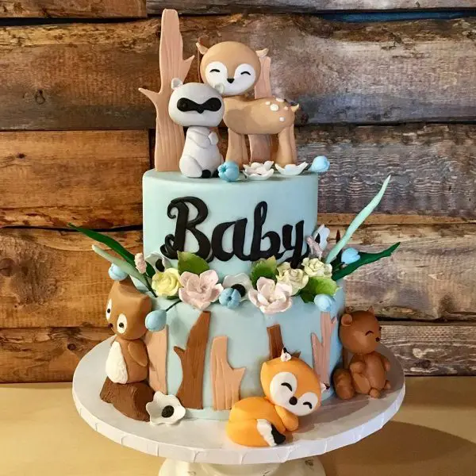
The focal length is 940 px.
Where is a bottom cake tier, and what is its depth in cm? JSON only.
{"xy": [236, 350], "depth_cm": 83.6}
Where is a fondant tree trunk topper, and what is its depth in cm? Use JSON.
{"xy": [161, 97], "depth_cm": 88.1}
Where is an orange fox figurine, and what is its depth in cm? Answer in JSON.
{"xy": [276, 403], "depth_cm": 81.7}
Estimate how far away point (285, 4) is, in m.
1.06
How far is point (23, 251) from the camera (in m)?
1.13
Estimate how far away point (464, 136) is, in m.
1.10
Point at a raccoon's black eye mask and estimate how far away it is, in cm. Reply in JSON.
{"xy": [198, 107], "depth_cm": 83.9}
